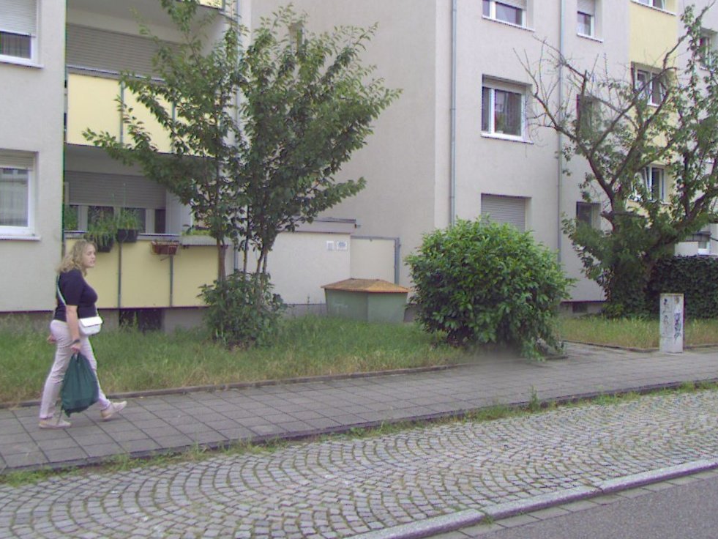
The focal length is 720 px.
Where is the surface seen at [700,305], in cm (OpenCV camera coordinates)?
(737, 74, 1628)

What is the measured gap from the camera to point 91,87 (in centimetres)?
1223

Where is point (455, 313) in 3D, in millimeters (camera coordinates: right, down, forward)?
(1447, 645, 11153)

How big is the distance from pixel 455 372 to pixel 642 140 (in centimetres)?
1169

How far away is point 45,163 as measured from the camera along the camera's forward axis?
1174 centimetres

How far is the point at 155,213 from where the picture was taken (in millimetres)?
15133

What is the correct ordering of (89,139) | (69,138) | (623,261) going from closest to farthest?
(89,139) → (69,138) → (623,261)

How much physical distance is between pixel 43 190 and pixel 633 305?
12.7 meters

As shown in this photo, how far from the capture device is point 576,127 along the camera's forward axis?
709 inches

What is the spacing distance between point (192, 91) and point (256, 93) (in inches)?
33.4

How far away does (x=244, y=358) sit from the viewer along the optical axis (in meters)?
9.26

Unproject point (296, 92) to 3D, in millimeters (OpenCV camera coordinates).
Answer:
(-915, -2472, 10396)

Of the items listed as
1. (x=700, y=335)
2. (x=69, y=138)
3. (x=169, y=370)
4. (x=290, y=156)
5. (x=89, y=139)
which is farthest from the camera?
(x=700, y=335)

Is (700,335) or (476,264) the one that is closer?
(476,264)

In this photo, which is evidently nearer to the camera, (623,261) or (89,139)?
(89,139)

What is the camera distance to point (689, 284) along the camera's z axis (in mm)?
16566

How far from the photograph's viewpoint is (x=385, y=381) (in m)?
8.79

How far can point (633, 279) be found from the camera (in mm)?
16894

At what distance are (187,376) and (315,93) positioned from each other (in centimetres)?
450

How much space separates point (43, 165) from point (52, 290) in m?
6.63

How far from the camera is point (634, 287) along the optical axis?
55.3ft

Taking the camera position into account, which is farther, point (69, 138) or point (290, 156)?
point (69, 138)

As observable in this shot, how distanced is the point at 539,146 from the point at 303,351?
1151 centimetres
